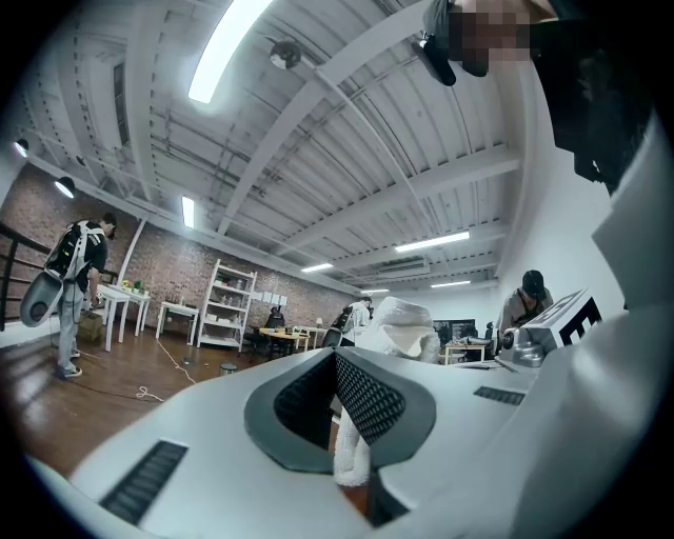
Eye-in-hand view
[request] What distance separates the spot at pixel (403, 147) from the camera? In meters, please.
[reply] 1.56m
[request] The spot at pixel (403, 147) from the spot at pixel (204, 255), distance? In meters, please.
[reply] 4.74m
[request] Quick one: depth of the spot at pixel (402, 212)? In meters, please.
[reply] 2.63m
